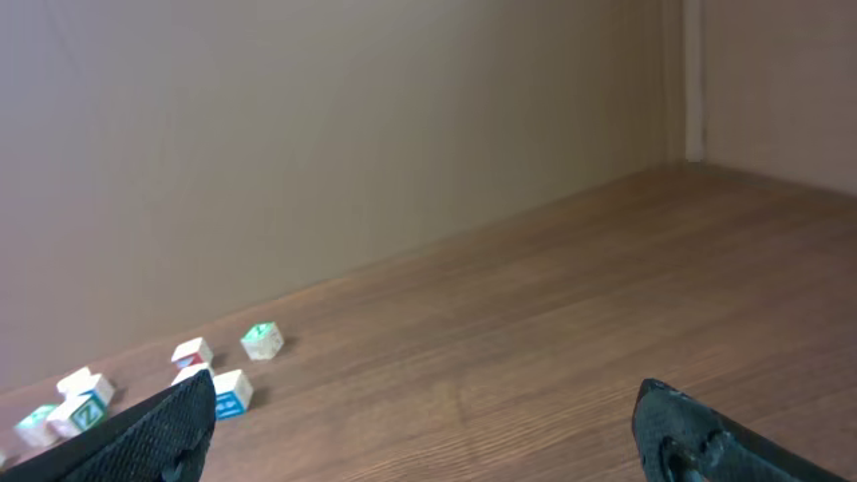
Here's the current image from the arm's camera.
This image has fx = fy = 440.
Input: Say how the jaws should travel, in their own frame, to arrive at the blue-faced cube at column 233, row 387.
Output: left by 18.3 cm; down by 22.7 cm; forward by 24.2 cm
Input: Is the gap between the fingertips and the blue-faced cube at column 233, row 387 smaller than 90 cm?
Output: yes
